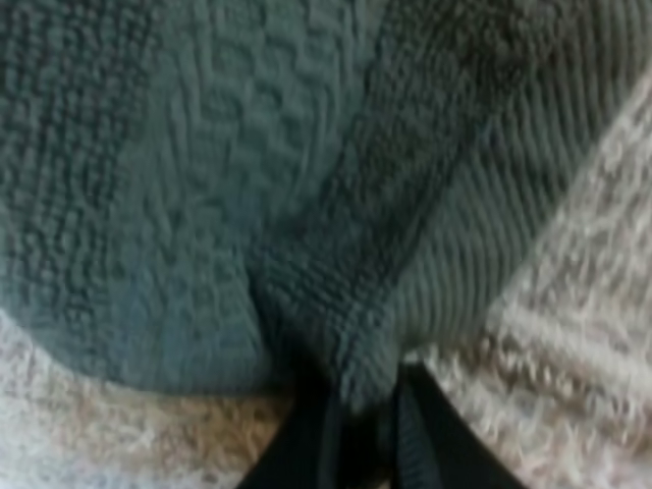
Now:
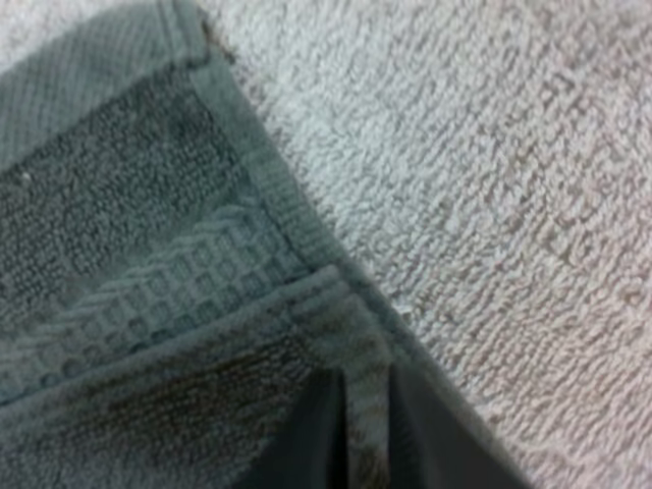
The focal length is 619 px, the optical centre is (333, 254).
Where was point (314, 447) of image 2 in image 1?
on the gripper
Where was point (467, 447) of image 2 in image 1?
on the gripper
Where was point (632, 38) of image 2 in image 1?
out of view
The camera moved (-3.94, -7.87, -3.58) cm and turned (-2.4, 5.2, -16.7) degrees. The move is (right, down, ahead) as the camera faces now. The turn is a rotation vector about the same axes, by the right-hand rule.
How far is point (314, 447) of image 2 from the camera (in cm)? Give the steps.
Same point in image 1: it moves with the camera, so can't triangulate
Estimated depth: about 8.0 cm
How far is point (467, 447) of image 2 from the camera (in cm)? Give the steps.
Same point in image 1: it moves with the camera, so can't triangulate
Estimated depth: about 7.8 cm
